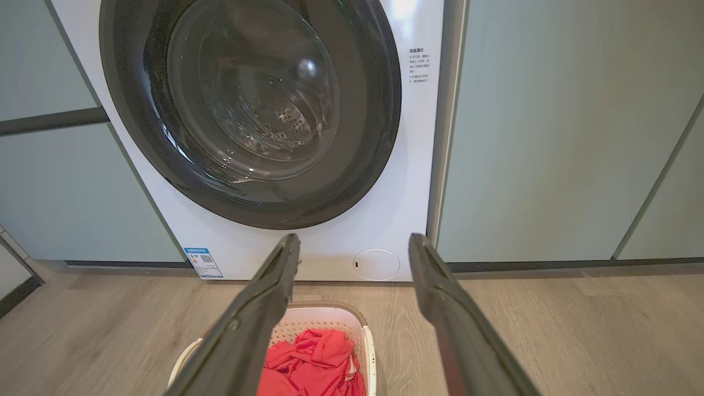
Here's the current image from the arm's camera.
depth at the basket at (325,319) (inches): 20.3
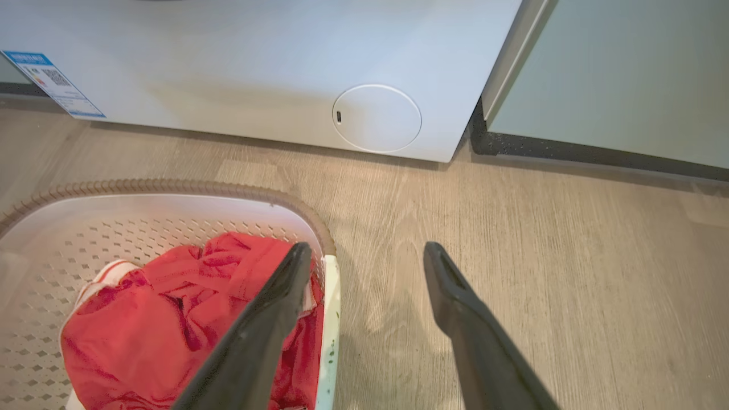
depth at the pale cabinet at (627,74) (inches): 10.4
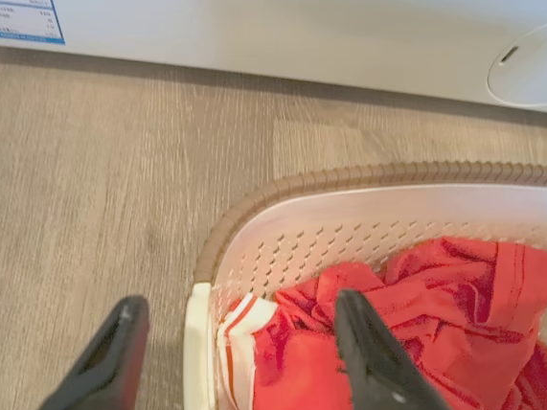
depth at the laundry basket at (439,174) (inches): 10.8
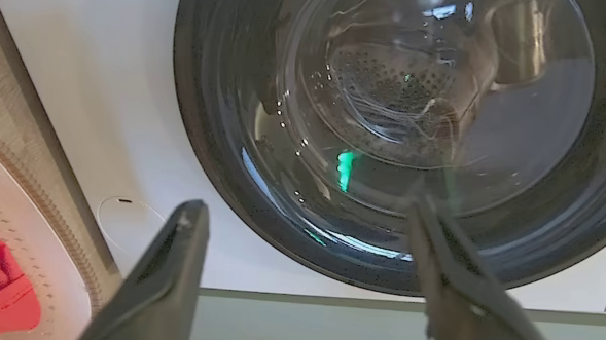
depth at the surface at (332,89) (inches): 20.5
